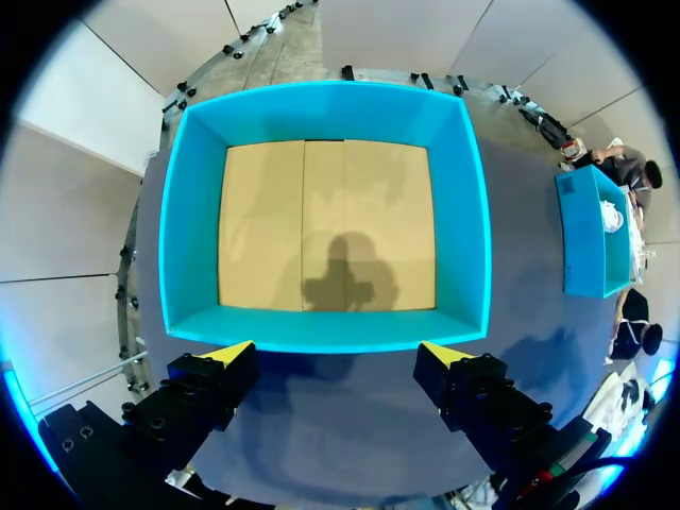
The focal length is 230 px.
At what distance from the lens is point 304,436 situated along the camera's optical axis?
0.341m

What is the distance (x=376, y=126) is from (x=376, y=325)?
28.7 cm

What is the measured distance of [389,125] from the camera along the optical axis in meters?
0.290

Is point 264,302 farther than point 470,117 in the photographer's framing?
No

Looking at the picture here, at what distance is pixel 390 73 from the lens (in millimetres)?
1143

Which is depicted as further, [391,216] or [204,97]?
[204,97]

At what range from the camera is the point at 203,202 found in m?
0.286

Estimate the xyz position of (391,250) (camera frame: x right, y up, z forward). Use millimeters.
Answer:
(82, 15, 340)

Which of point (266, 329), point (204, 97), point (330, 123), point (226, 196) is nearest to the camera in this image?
point (266, 329)

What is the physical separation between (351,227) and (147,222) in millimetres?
421

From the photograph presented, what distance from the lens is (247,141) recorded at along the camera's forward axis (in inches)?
12.89

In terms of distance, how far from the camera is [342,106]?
25.0cm

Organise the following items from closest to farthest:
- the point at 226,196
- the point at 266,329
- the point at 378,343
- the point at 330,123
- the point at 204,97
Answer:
the point at 378,343, the point at 266,329, the point at 330,123, the point at 226,196, the point at 204,97

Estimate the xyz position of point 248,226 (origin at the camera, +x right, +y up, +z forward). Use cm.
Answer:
(-14.4, 5.3, 33.7)

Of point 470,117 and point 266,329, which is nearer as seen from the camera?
point 266,329

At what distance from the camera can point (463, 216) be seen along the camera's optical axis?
0.249 metres

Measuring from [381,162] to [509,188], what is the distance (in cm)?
28.1

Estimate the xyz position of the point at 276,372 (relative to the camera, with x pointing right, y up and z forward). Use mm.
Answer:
(-105, -192, 341)

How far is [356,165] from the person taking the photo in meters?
0.339

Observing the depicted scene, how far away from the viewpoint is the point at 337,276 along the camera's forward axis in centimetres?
33.8

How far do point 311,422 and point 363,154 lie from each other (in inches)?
19.16

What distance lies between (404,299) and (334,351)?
175 mm

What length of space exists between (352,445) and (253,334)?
0.340 m
